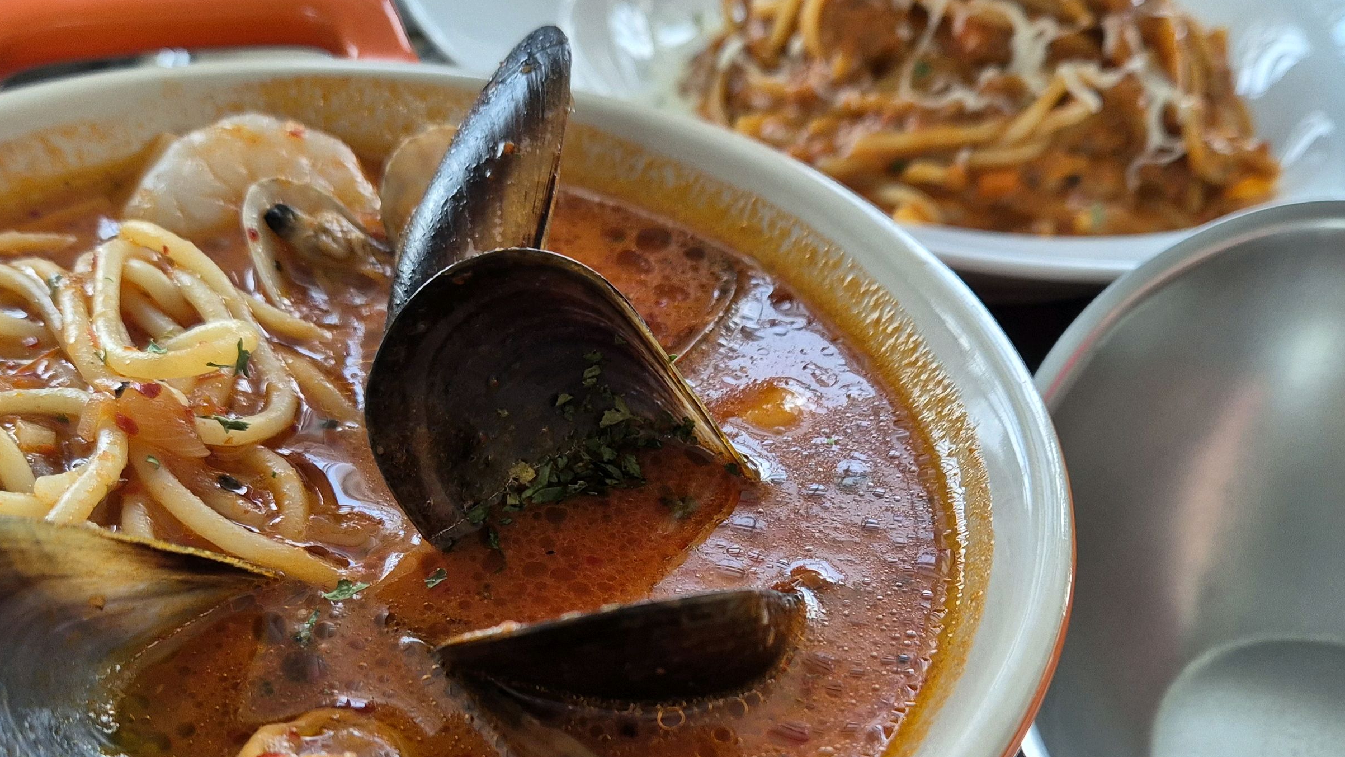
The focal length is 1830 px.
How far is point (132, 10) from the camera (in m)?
0.32
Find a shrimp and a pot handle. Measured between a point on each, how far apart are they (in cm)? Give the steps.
Shrimp: at (240, 163), depth: about 30.9 cm
Pot handle: at (142, 27), depth: about 32.0 cm
Gap in the image plane: about 3.3 cm
Depth gap = 32.0 - 30.9 = 1.1 cm
Straight-line distance = sqrt(gap in the image plane^2 + depth gap^2) = sqrt(3.3^2 + 1.1^2) = 3.5 cm
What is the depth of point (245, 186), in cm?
30.9
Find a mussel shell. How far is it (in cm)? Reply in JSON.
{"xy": [25, 700], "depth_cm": 23.4}
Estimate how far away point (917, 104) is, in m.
0.46
